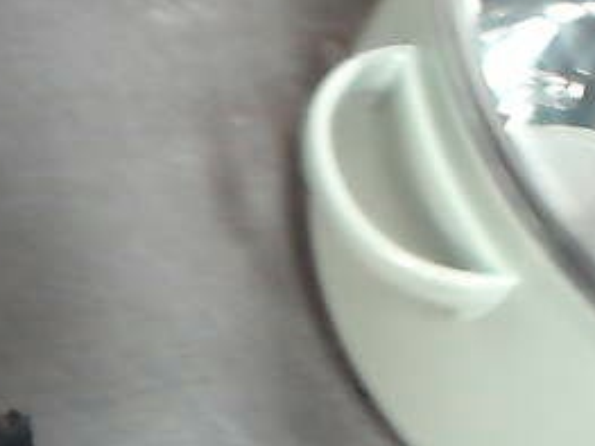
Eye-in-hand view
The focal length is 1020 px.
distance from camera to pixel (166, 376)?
~33.7 cm
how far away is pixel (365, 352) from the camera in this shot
~31.3 cm
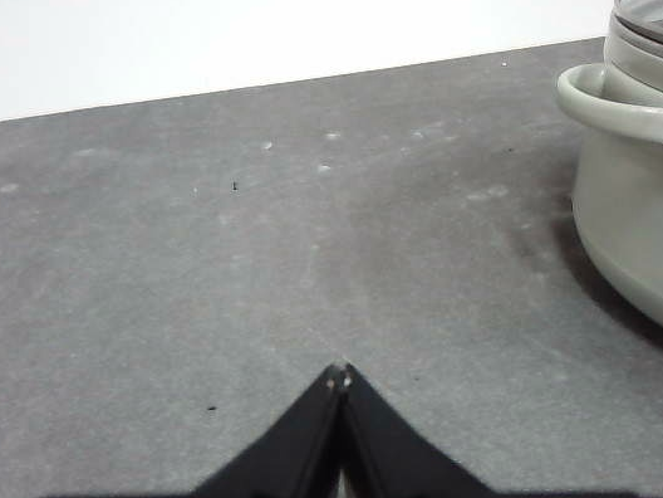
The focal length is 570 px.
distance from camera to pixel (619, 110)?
~21.4 cm
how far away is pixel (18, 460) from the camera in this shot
~25.7 cm
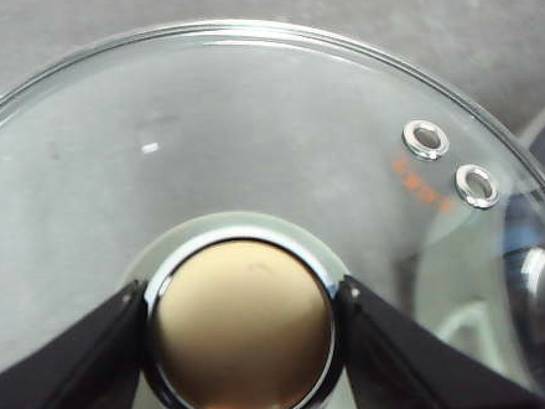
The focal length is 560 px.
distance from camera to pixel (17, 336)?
~37.3 cm
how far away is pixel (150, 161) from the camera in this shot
~42.8 cm
